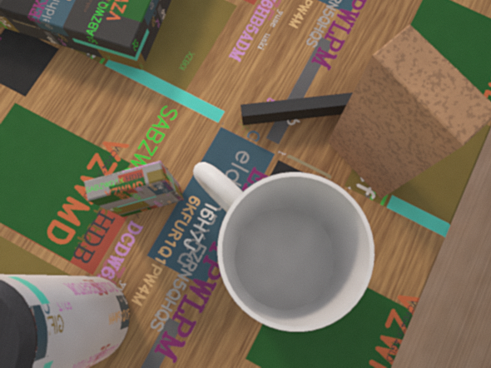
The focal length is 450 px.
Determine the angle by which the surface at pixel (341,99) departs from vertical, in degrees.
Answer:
90 degrees
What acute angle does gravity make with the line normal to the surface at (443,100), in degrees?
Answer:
0 degrees
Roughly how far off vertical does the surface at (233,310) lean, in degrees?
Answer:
90 degrees
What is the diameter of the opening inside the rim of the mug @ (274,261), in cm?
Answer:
6.9 cm
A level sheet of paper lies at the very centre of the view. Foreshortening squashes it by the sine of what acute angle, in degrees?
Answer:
78 degrees
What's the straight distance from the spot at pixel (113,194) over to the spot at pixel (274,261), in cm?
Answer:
11.3 cm
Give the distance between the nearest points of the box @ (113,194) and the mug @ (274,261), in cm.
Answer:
1.5 cm
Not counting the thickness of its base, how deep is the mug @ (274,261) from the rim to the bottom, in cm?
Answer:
8.9 cm
